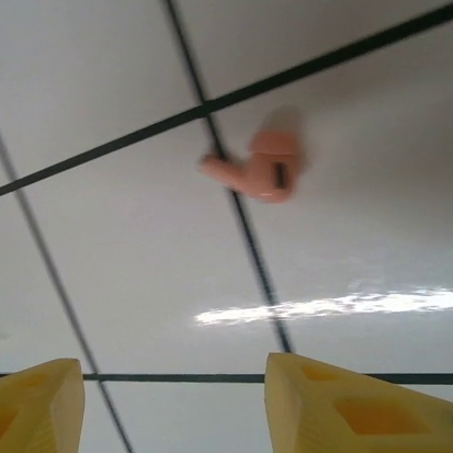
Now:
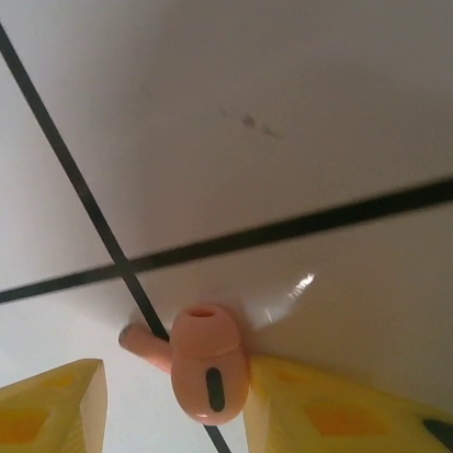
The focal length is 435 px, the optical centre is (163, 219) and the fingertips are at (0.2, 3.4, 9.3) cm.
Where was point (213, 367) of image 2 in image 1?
[280, 162]
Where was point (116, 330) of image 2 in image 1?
[190, 163]
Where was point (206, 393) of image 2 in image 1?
[273, 177]
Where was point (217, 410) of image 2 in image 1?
[279, 187]
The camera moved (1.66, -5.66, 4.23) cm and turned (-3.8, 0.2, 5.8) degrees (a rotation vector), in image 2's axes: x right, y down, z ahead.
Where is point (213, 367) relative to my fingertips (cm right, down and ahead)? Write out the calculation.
In image 1: (280, 162)
Lens distortion: small
Without the rotation = (280, 162) rotated by (3.8, -0.2, -5.8) degrees = (272, 121)
Shift in y = 121 - 367 = -246 px
Pixels from centre = 121 - 219 = -98 px
Depth = (focal length * move down - pixels from centre * move ahead) / shift = (435 * (-5.66) - (-98) * 4.23) / (-246) = (-2462.1 - (-414.54)) / (-246) = -2047.56 / (-246) = 8.3 cm
Right of the camera = (x - centre x) * depth / focal length = (213 - 163) * 8.3 / 435 = 1.0 cm
Down from the camera = (y - centre y) * depth / focal length = (367 - 219) * 8.3 / 435 = 2.8 cm
Offset = (right, down, depth) - fingertips = (1.0, 2.8, 8.3) - (0.2, 3.4, 9.3) = (0.8, -0.6, -1.0) cm
Between the fingers? yes
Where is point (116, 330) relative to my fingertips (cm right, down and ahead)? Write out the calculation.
In image 1: (190, 163)
Lens distortion: small
Without the rotation = (190, 163) rotated by (3.8, -0.2, -5.8) degrees = (181, 131)
Shift in y = 131 - 330 = -199 px
Pixels from centre = 131 - 219 = -88 px
Depth = (focal length * move down - pixels from centre * move ahead) / shift = (435 * (-5.66) - (-88) * 4.23) / (-199) = (-2462.1 - (-372.24)) / (-199) = -2089.86 / (-199) = 10.5 cm
Right of the camera = (x - centre x) * depth / focal length = (116 - 163) * 10.5 / 435 = -1.1 cm
Down from the camera = (y - centre y) * depth / focal length = (330 - 219) * 10.5 / 435 = 2.7 cm
Offset = (right, down, depth) - fingertips = (-1.1, 2.7, 10.5) - (0.2, 3.4, 9.3) = (-1.3, -0.7, 1.2) cm
Between the fingers? maybe
